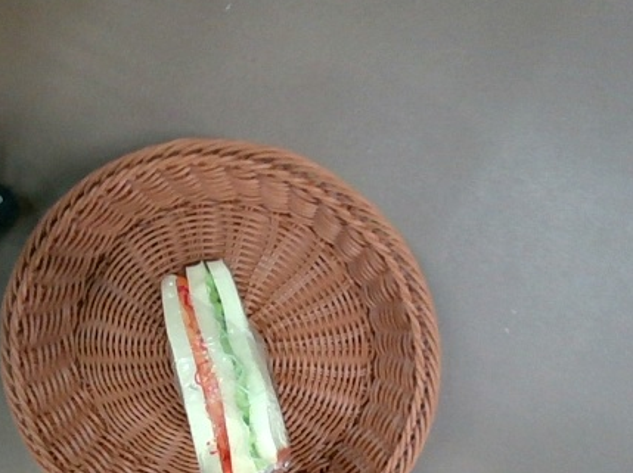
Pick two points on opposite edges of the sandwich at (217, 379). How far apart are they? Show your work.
Real size ~ 5.4 cm
Opposite edges: (181, 389), (268, 367)
Size in the image = sqrt((268 - 181)**2 + (389 - 367)**2) = 90 px
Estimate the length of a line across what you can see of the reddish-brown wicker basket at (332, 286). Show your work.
Real size ~ 28.9 cm
Opposite edges: (2, 352), (438, 352)
Size in the image = 438 - 2 = 436 px
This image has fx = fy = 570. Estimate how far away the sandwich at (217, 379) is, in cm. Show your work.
Depth = focal length * real size / size in the image = 570 * 5.4 / 90 = 34.2 cm
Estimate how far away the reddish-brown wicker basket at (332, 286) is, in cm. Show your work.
Depth = focal length * real size / size in the image = 570 * 28.9 / 436 = 37.8 cm
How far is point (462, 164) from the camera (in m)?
0.384
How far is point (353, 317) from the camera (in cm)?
40.0
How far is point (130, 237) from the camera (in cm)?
40.5
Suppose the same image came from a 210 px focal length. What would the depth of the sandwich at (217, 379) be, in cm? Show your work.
Depth = focal length * real size / size in the image = 210 * 5.4 / 90 = 12.6 cm
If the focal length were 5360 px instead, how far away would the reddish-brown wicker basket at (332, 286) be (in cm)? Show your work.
Depth = focal length * real size / size in the image = 5360 * 28.9 / 436 = 355.3 cm
